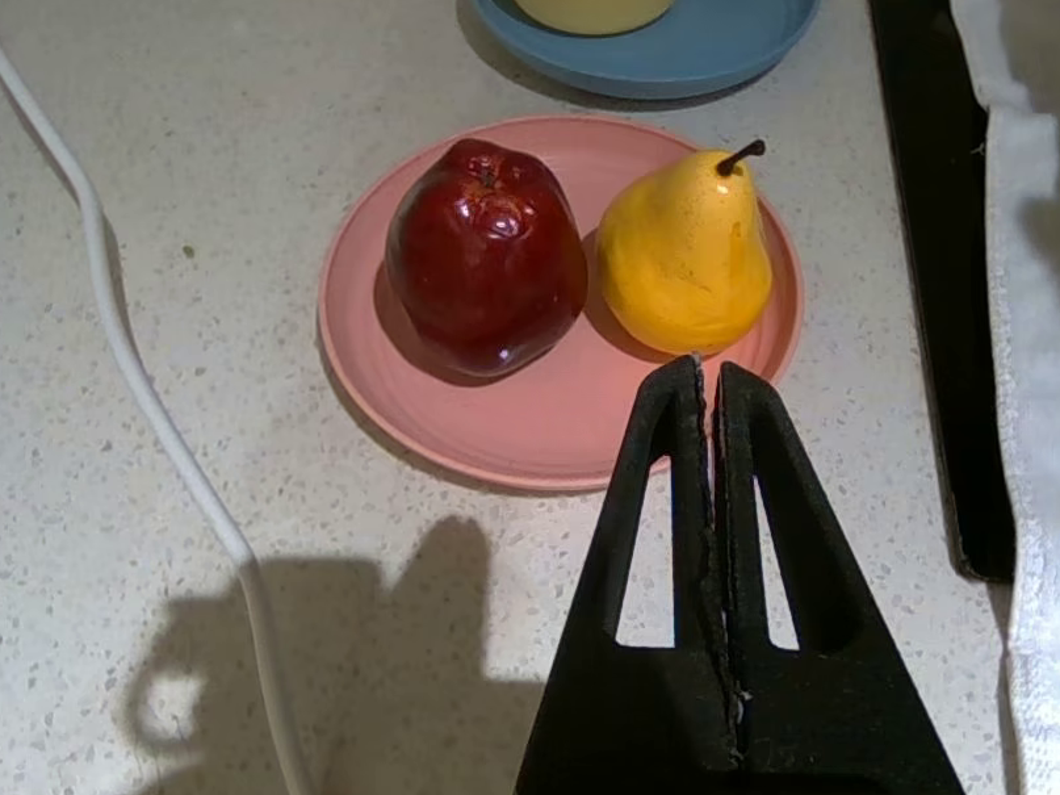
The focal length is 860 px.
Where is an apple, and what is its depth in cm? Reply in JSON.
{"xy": [486, 268], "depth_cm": 30.0}
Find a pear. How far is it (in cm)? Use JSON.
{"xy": [679, 242], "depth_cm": 31.7}
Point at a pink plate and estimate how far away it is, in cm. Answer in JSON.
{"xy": [527, 429], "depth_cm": 35.0}
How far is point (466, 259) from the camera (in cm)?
29.9
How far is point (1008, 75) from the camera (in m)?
0.484
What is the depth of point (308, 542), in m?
0.325
